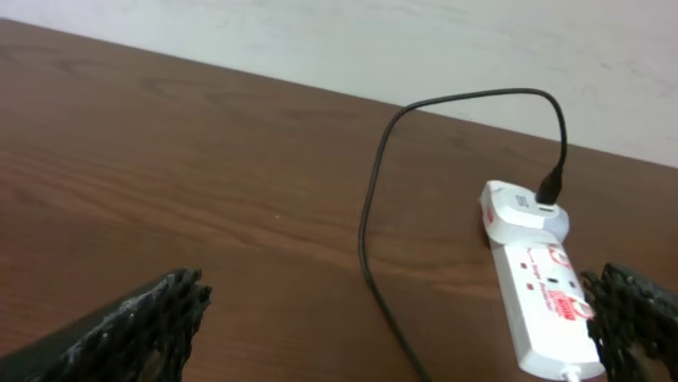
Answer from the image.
> Say how far the tool tip is from the charger at (526, 224). Measure in inches.
I'd put it at 10.5 inches.
